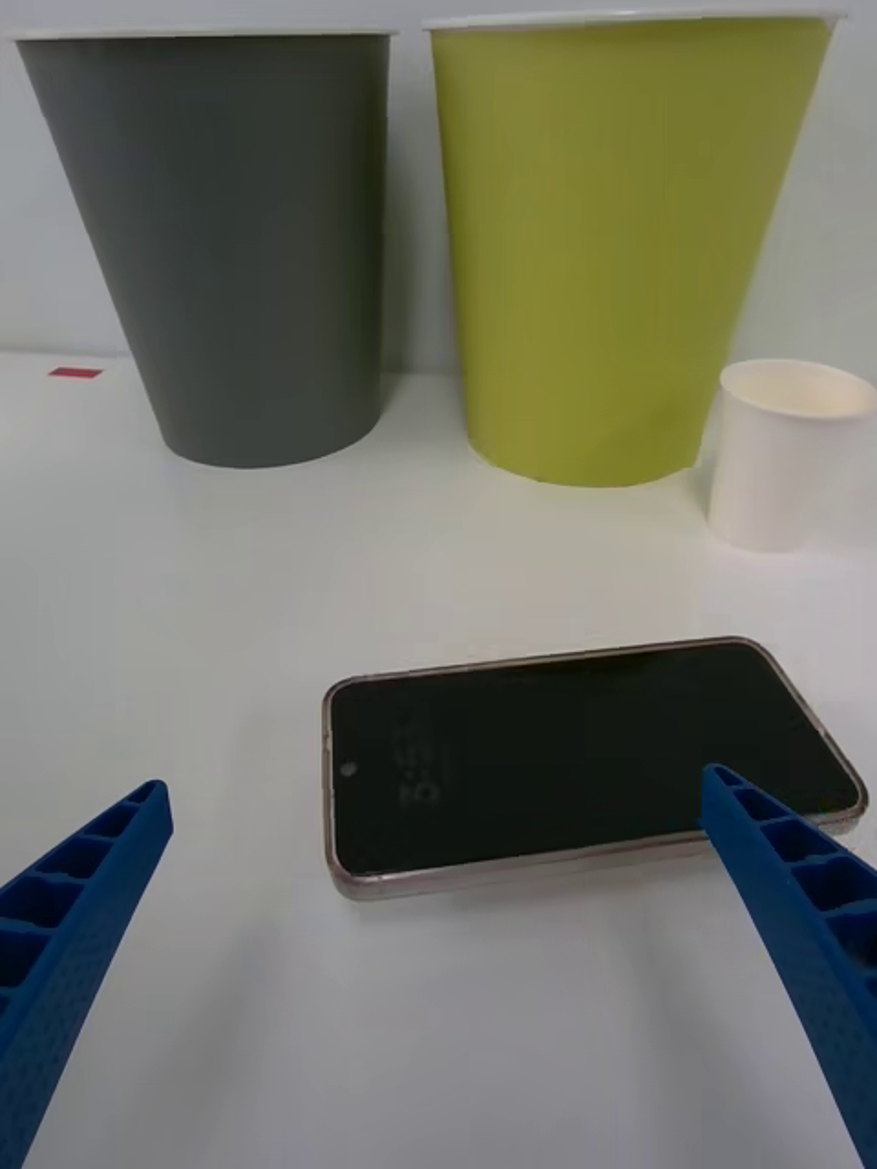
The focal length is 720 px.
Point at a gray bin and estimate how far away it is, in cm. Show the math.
Pixel: (229, 256)
Edges: (203, 35), (203, 463)
Size in the image = 463 - 35 = 428 px
Real size ≈ 23.1 cm
Distance from the camera = focal length × real size / size in the image = 720 × 23.1 / 428 = 38.9 cm
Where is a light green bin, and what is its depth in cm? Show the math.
Pixel: (612, 256)
Edges: (631, 21), (639, 484)
Size in the image = √((639 - 631)² + (484 - 21)²) = 463 px
Real size ≈ 23.0 cm
Distance from the camera = focal length × real size / size in the image = 720 × 23.0 / 463 = 35.8 cm
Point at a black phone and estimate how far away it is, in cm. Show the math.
Pixel: (574, 758)
Edges: (324, 794), (824, 727)
Size in the image = √((824 - 324)² + (794 - 727)²) = 504 px
Real size ≈ 16.4 cm
Distance from the camera = focal length × real size / size in the image = 720 × 16.4 / 504 = 23.4 cm
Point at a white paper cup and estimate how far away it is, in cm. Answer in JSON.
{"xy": [786, 455], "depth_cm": 33.6}
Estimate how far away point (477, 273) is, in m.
0.393
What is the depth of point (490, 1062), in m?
0.192
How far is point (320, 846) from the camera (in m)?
0.246
